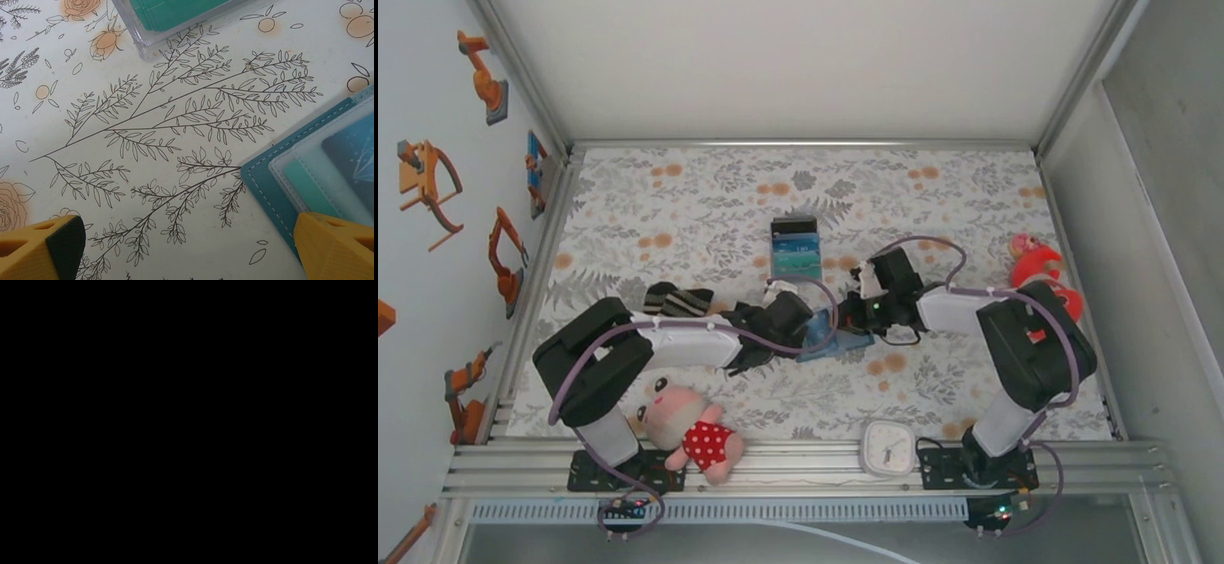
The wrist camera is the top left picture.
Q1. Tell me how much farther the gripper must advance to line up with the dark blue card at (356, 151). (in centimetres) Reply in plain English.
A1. Moving straight along its axis, the tool tip reaches the level of the dark blue card at (356, 151) after 1.1 cm.

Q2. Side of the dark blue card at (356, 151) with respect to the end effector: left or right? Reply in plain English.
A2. To grasp the dark blue card at (356, 151), the jaws have to slide right.

